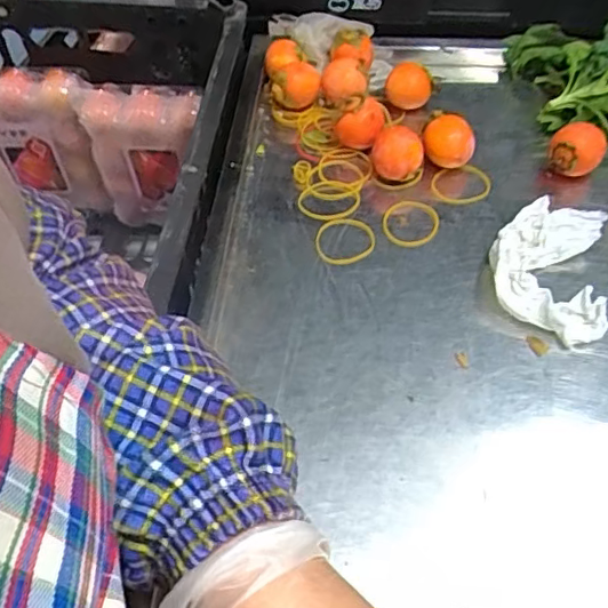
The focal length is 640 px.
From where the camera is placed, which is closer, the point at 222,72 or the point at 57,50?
the point at 222,72

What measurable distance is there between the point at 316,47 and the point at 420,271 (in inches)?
10.65

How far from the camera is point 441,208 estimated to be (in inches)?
21.44

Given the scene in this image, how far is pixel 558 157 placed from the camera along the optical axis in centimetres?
53.1

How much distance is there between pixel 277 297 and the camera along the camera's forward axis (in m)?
0.47

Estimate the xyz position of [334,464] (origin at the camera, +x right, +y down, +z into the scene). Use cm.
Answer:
(1.9, 9.9, 39.4)

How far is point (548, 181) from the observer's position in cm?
55.3

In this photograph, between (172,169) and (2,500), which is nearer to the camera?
(2,500)

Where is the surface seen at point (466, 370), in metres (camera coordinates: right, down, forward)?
(0.111, 0.046, 0.435)

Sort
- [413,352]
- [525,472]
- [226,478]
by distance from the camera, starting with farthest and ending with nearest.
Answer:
[413,352] → [525,472] → [226,478]

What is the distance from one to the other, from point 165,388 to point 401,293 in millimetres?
263

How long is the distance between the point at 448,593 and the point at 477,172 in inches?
13.96

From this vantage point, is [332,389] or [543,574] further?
[332,389]

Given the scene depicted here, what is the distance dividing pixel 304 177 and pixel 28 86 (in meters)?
0.31

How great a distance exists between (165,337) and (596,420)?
0.29 m

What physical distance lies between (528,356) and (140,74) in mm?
477

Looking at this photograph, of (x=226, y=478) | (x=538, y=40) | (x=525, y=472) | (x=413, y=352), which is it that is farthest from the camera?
(x=538, y=40)

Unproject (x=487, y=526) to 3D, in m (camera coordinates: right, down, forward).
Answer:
(0.107, 0.130, 0.373)

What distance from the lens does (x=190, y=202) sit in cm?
45.6

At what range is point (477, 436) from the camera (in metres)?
0.41

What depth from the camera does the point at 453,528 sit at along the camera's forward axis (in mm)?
371

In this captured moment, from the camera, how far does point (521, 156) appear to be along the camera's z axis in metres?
0.61

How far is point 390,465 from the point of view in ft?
1.30
